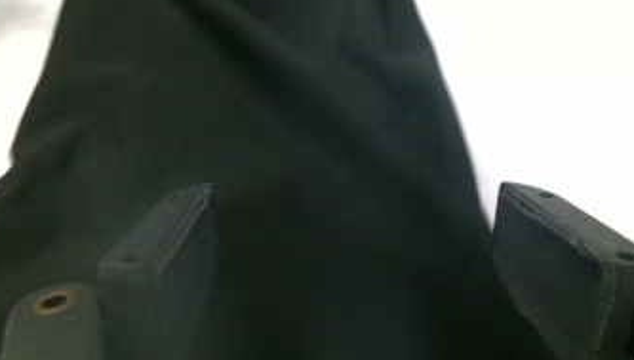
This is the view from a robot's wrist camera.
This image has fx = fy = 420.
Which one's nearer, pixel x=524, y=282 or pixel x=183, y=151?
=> Pixel x=524, y=282
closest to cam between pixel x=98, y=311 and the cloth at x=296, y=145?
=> Pixel x=98, y=311
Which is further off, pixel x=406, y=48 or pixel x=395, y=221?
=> Pixel x=406, y=48
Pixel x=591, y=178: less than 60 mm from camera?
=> No
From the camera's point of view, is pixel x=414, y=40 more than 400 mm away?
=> No
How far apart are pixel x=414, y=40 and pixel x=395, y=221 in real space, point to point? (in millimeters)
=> Around 90 mm
